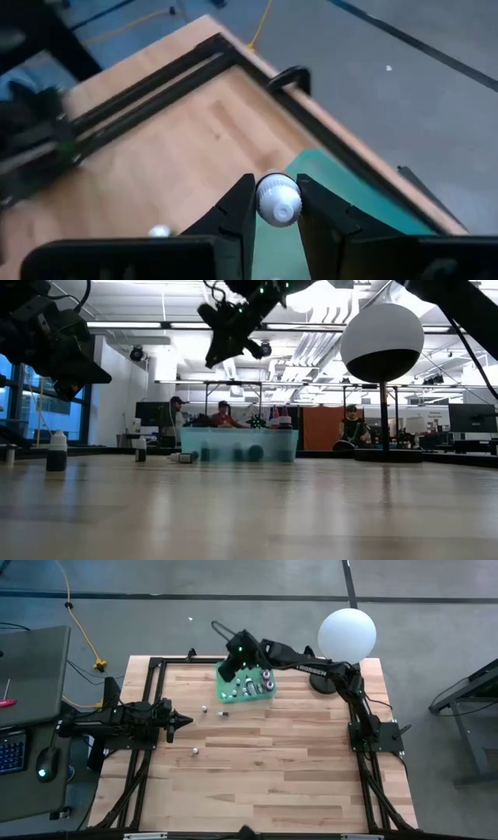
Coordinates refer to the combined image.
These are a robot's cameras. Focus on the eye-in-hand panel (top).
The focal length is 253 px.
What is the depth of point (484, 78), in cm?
131.5
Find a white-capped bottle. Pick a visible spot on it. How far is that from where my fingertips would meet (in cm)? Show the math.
Where the fingertips would meet: at (275, 183), depth ≈ 10.9 cm
White-capped bottle: at (278, 198), depth ≈ 8.7 cm
Forward = object depth − fingertip depth = 8.7 − 10.9 = -2.2 cm
Right of the fingertips ≈ -0.1 cm
Down from the fingertips ≈ 0.1 cm
Total distance = √(forward² + right² + down²) = √((-2.2)² + (-0.1)² + 0.1²) = 2.2 cm
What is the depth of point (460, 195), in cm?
105.5
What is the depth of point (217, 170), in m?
0.371
